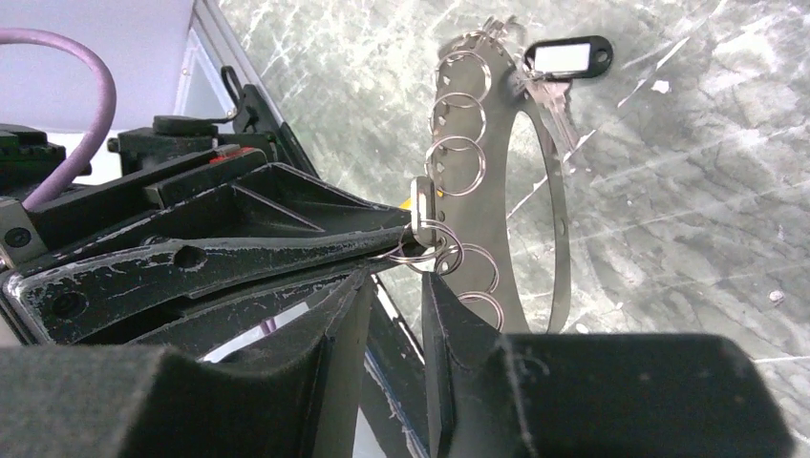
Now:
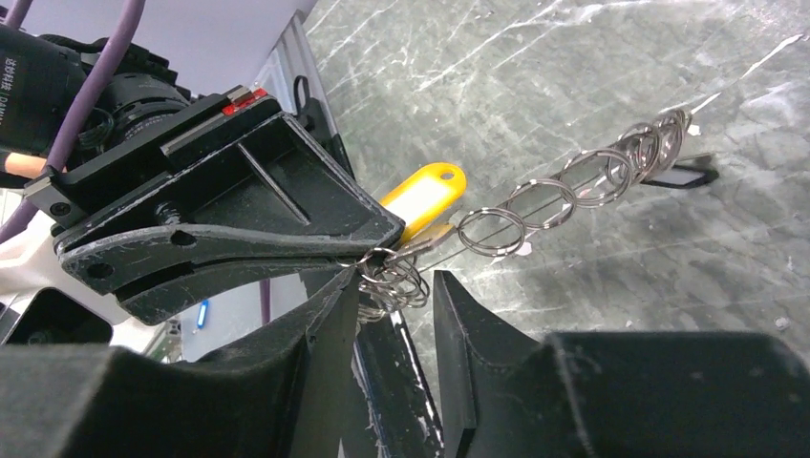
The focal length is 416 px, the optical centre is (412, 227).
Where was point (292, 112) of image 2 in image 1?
[231, 104]
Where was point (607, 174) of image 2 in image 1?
[573, 147]
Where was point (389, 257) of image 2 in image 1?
moved
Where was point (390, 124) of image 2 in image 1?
[335, 106]
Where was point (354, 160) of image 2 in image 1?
[310, 150]
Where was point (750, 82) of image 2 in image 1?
[722, 21]
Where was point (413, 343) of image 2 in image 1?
[414, 336]
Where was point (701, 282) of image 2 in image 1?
[689, 259]
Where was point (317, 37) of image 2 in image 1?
[232, 8]
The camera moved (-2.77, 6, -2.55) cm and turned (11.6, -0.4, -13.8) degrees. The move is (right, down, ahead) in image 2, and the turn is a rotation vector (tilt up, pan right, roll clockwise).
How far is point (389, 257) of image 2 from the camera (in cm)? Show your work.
Match in image 1: it moved, so can't triangulate
Depth: about 14.9 cm
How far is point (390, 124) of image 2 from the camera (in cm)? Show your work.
Match in image 1: (335, 106)
Lens distortion: small
With the camera's turn undone = (335, 106) rotated by (-11.6, 0.4, 13.8) degrees = (361, 179)
Disparity in y = 179 - 124 = 55 px
Pixels from centre = 179 - 227 = -48 px
Depth = (focal length * move down - pixels from centre * move ahead) / disparity = (416 * 6 - (-48) * (-2.55)) / 55 = (2496 - 122.4) / 55 = 2373.6 / 55 = 43.2 cm
